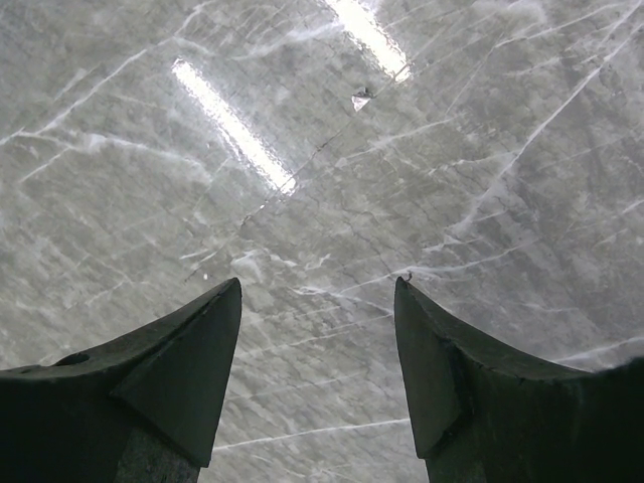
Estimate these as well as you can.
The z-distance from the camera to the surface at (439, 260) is 24.1 centimeters.
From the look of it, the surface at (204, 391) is 10.8 centimeters from the camera.
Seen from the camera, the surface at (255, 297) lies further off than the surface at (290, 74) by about 4.7 centimeters.
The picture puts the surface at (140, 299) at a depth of 30.3 centimeters.
